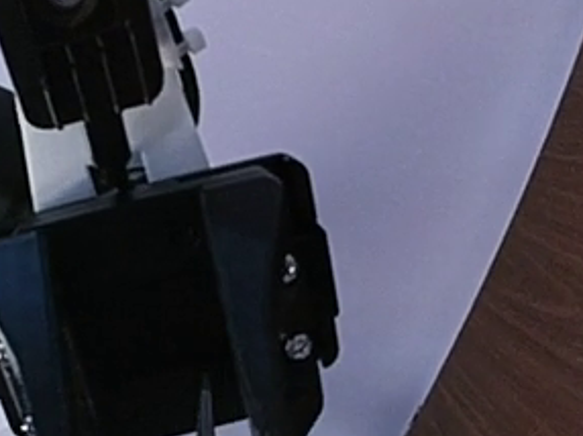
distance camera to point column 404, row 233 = 75.2 cm.
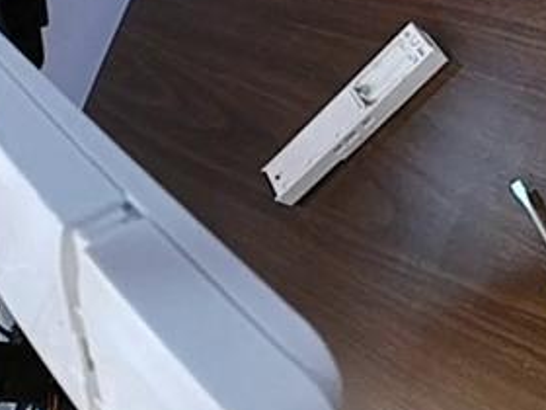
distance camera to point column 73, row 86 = 74.2 cm.
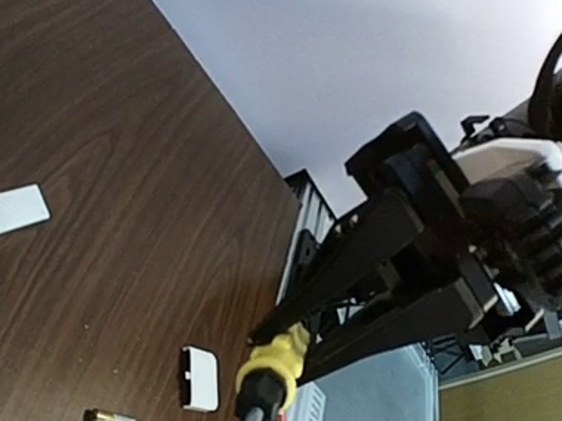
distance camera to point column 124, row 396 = 35.2 cm.
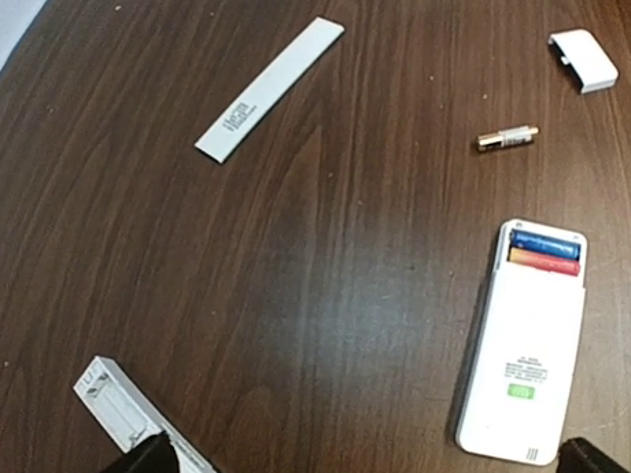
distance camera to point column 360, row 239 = 28.5 cm.
